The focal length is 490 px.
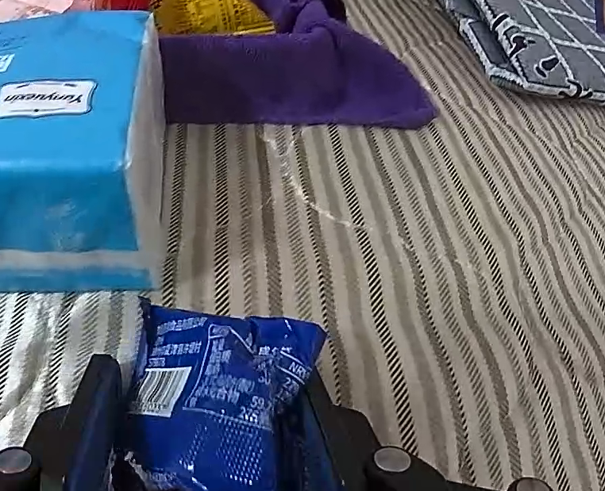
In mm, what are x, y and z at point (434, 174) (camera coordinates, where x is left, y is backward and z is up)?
(-54, -193, 28)

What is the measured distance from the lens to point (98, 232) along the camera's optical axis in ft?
0.371

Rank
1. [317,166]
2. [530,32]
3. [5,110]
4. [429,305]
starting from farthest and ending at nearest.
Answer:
[530,32]
[317,166]
[429,305]
[5,110]

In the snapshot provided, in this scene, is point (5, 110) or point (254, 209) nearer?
point (5, 110)

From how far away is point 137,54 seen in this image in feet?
0.409

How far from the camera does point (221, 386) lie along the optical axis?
0.092 m

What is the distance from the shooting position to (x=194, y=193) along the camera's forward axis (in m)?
0.170

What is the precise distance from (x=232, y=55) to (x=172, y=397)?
0.433 feet

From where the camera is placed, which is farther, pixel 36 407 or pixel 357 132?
pixel 357 132

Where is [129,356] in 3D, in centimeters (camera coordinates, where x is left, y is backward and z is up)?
(4.7, -12.6, -3.1)

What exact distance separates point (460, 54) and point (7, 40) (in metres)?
0.248

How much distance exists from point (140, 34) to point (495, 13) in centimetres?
20.2

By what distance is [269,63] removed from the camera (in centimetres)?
18.1

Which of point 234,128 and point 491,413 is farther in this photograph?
point 234,128

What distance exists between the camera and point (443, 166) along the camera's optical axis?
19.7 centimetres

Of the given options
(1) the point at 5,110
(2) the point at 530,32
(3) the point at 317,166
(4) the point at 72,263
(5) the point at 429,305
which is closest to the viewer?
(1) the point at 5,110

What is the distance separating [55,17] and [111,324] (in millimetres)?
104

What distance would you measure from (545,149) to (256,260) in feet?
0.525

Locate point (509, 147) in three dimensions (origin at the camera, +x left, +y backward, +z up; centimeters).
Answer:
(-10.0, -21.4, 4.5)

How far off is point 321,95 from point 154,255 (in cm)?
10.4

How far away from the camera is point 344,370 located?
5.21 inches

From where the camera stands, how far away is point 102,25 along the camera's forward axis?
133 millimetres

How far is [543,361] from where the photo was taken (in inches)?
5.59
